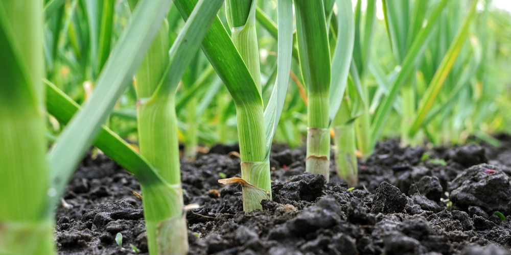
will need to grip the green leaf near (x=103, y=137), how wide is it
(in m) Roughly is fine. 0.02m
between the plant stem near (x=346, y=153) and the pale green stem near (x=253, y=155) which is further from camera the plant stem
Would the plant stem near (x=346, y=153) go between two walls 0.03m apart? yes
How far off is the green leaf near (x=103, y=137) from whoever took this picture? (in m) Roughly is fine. 0.24m
